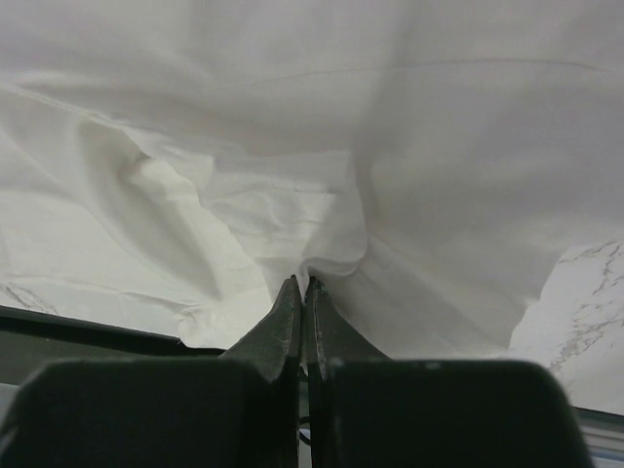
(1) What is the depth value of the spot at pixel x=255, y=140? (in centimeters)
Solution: 16.2
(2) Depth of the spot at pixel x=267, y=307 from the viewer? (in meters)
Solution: 0.245
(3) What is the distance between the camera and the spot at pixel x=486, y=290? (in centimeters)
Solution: 21.7
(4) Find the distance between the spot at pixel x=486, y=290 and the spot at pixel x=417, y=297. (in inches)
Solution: 1.7
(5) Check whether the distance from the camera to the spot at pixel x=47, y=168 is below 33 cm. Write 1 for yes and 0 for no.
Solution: 1
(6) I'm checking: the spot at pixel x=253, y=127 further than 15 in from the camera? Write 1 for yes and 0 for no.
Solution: 0
